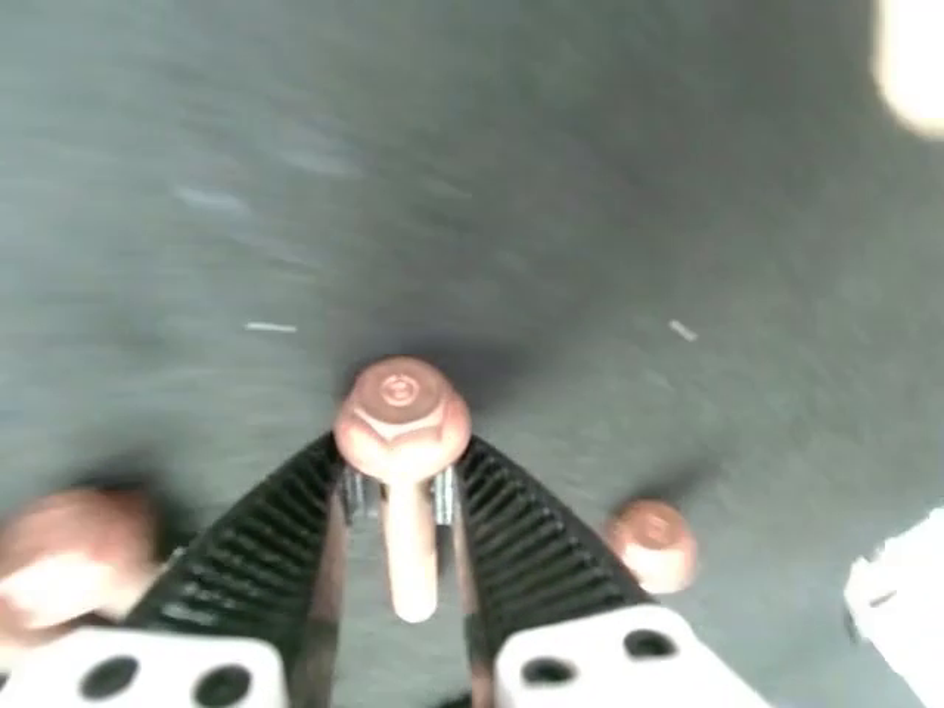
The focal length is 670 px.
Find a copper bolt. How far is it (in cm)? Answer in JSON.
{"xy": [77, 549], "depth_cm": 12.8}
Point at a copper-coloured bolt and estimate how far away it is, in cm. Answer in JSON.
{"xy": [401, 427], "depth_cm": 11.2}
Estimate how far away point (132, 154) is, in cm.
10.1
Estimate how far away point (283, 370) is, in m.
0.131
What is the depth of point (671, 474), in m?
0.177
